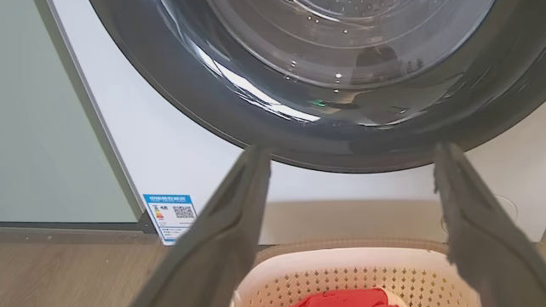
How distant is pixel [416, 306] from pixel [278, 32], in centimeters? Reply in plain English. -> The Euclidean distance from pixel [278, 32] to pixel [416, 306] measures 40.5 cm.
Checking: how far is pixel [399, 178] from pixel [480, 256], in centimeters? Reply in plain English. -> The straight-line distance between pixel [399, 178] and pixel [480, 256] is 50.3 cm.
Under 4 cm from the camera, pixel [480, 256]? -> nope
